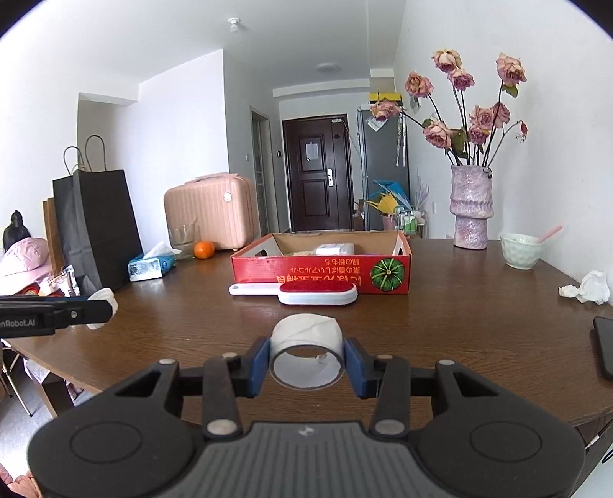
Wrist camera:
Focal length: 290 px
farther from camera (the spot at pixel x=341, y=84 vs the spot at pixel x=385, y=36): spot at pixel x=341, y=84
nearer item, the spot at pixel x=394, y=223 vs the spot at pixel x=354, y=87: spot at pixel x=394, y=223
the spot at pixel x=395, y=69 camera depth (cm): 277
the spot at pixel x=134, y=475 z-depth (cm): 4
